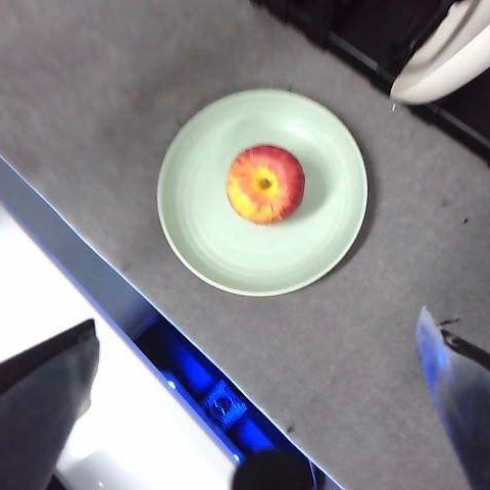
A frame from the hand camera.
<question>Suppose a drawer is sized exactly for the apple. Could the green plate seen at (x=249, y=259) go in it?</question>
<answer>no</answer>
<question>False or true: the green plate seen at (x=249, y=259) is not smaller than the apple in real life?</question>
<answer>true</answer>
